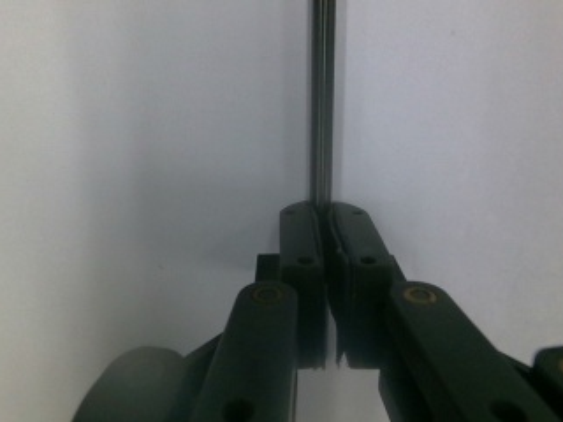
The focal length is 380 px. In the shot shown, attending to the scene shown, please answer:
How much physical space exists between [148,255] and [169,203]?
0.058ft

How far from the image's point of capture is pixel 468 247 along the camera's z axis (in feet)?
0.356

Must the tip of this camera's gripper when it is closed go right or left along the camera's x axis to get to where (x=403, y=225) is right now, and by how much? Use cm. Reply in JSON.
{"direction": "right", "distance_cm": 2.5}

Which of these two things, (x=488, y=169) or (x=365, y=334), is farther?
(x=488, y=169)

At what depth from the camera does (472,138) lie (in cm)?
10.3

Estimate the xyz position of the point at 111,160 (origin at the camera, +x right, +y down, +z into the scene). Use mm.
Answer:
(-49, -14, 110)

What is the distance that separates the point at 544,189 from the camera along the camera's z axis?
0.341ft

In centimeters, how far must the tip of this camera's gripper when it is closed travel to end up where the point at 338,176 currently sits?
1.9

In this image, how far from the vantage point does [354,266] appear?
7.1 cm

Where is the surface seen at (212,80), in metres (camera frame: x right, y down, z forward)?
(-0.019, -0.036, 0.104)

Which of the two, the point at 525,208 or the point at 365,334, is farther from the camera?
the point at 525,208

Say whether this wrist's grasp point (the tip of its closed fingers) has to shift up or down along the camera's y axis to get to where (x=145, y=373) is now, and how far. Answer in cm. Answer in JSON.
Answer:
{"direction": "down", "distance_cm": 1.7}

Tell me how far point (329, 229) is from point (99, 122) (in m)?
0.072

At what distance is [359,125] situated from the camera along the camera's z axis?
0.104 metres

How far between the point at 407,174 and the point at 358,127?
19 millimetres

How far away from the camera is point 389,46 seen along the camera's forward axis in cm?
9.9

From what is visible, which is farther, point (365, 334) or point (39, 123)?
point (39, 123)

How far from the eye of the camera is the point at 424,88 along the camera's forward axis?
0.101 m

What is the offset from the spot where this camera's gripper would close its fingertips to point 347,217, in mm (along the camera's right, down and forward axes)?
(4, -5, -27)

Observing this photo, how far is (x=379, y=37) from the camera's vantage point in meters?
0.099

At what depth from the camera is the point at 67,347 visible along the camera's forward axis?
123 millimetres

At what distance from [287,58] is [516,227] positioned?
0.259 ft

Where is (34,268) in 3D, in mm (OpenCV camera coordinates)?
(-76, 18, 118)

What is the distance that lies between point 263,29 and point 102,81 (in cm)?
4.6
